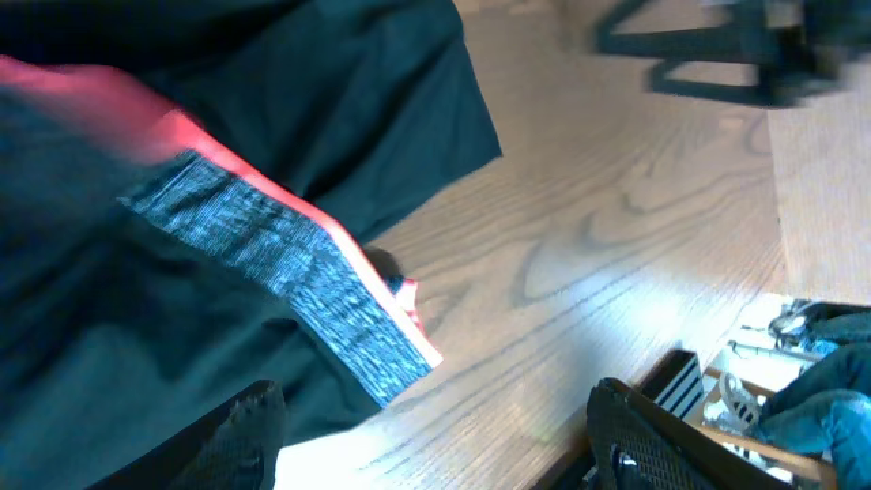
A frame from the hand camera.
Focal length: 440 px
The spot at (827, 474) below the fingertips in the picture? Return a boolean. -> True
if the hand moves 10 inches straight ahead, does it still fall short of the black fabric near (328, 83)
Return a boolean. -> False
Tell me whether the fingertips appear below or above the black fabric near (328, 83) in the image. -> Below
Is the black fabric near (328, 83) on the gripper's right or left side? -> left
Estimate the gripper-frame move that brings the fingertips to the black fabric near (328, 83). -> Left by 2.3 inches, up by 1.8 inches, forward by 6.9 inches
